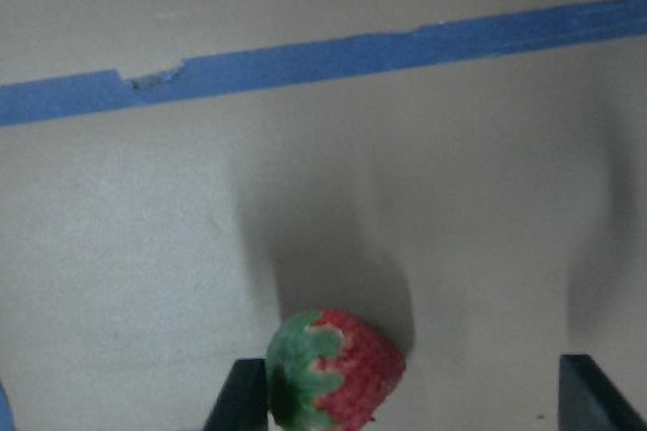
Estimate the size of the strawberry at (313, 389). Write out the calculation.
True span ~ 3.1 cm
Edges: (285, 430), (362, 321)
Span in pixels = sqrt((362 - 285)**2 + (430 - 321)**2) = 133 px
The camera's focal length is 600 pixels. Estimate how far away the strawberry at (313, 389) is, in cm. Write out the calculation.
Distance from the camera = focal length * true span / span in pixels = 600 * 3.1 / 133 = 14.0 cm
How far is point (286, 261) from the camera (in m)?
0.161
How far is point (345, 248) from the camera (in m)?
0.161
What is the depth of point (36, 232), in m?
0.156
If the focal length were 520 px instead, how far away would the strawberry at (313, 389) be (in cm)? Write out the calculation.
Distance from the camera = focal length * true span / span in pixels = 520 * 3.1 / 133 = 12.1 cm
